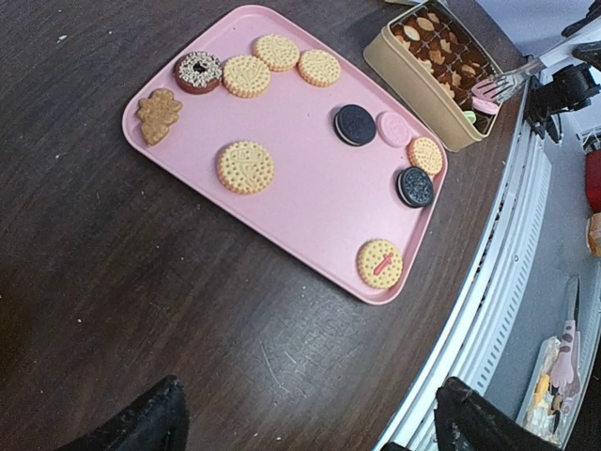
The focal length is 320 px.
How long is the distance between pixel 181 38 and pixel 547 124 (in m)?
0.69

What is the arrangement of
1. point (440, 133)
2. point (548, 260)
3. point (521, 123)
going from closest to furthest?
1. point (440, 133)
2. point (548, 260)
3. point (521, 123)

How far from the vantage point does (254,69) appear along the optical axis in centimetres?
27.6

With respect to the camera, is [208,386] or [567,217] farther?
[567,217]

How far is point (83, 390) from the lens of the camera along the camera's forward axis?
191mm

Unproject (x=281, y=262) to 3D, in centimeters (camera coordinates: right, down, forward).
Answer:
(-2.4, 2.4, 27.3)

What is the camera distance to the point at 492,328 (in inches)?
14.31

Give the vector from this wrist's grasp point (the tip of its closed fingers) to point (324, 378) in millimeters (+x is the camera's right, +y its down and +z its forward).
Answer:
(13, 78, 178)

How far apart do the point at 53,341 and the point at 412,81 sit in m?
0.45

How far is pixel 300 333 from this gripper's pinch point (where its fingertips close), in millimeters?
180

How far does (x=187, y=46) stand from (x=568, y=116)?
0.92 m

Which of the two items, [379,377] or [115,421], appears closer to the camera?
[115,421]

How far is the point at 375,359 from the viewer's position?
29.3 centimetres

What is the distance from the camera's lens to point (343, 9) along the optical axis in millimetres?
355

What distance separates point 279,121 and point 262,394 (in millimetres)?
249

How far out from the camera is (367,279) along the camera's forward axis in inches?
11.53

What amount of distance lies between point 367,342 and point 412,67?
30.5cm

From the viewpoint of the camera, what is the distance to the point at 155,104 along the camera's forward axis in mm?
237

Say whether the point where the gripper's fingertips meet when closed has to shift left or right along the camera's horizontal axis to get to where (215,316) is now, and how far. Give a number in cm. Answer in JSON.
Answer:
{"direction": "left", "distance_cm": 7.7}

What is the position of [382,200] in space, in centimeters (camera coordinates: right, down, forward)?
(7.6, -3.6, 32.0)

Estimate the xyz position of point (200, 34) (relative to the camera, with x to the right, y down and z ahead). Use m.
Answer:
(-0.114, -0.211, 0.274)

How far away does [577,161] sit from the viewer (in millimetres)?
586

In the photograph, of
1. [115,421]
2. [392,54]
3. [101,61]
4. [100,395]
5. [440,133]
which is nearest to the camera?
[115,421]

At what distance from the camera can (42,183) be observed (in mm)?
201

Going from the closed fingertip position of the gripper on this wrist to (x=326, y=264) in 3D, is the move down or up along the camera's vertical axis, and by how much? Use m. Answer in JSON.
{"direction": "up", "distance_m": 0.026}

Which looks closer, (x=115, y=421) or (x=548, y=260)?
(x=115, y=421)

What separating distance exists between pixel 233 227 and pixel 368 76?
246 millimetres
